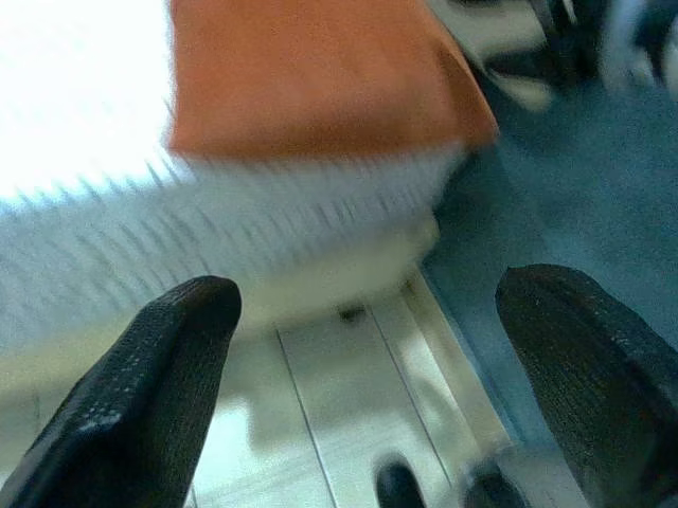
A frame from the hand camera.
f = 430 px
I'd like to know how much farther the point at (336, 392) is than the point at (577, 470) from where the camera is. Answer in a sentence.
That's about 64.9 cm.
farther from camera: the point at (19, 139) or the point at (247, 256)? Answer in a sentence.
The point at (247, 256) is more distant.
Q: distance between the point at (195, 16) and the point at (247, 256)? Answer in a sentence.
It comes to 25.4 cm.
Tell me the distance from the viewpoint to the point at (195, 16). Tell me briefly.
29.2 cm, roughly.
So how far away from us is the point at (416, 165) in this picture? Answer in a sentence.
It's 48.4 cm away.
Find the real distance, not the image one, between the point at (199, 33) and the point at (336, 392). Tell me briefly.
Just about 58.6 cm.
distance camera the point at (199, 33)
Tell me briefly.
Looks like 28.6 cm.
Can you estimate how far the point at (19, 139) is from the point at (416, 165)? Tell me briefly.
Straight line: 36.7 cm.
